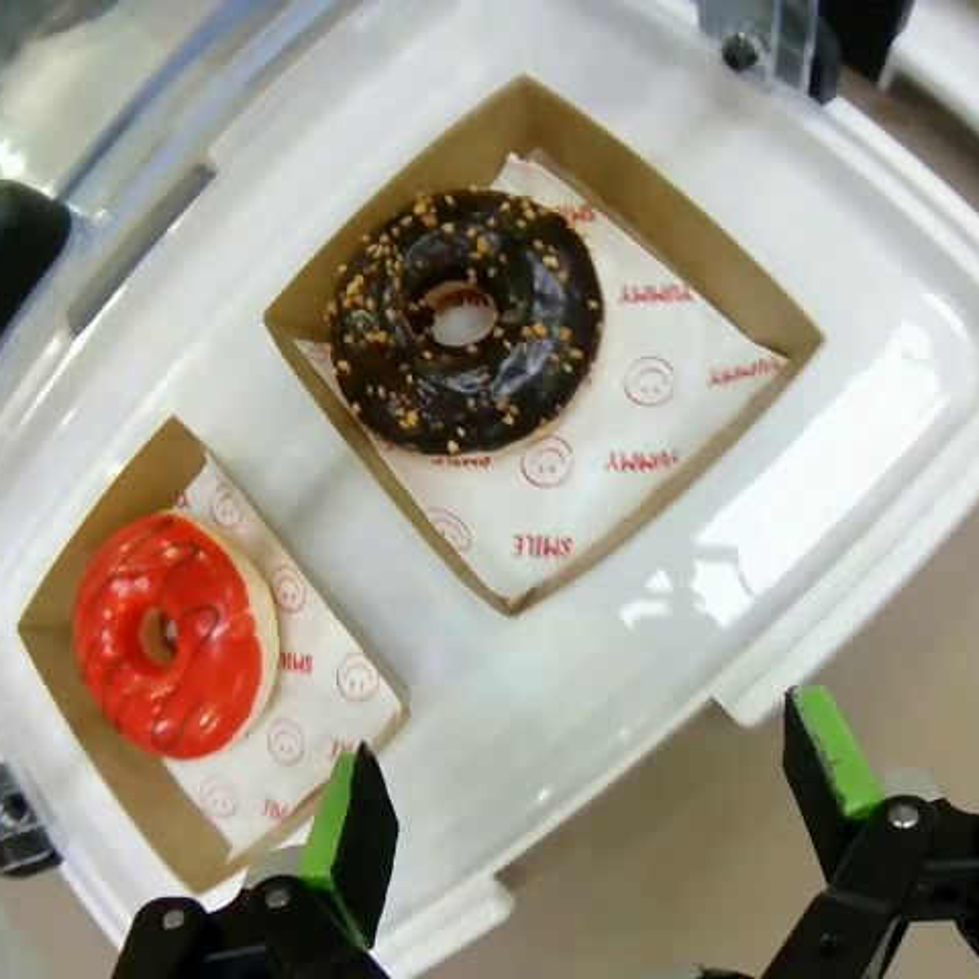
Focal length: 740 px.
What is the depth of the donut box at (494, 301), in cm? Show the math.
Actual span ~ 14.6 cm
Edge pixels: (384, 187), (678, 493)
Apparent span = sqrt((678 - 384)**2 + (493 - 187)**2) = 424 px
Depth = focal length * actual span / apparent span = 740 * 14.6 / 424 = 25.5 cm
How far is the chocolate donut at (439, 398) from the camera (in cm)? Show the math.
Actual span ~ 8.9 cm
Edge pixels: (332, 339), (601, 303)
Apparent span = sqrt((601 - 332)**2 + (339 - 303)**2) = 271 px
Depth = focal length * actual span / apparent span = 740 * 8.9 / 271 = 24.3 cm
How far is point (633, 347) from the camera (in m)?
0.247
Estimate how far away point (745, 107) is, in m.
0.238
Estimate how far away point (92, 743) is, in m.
0.262
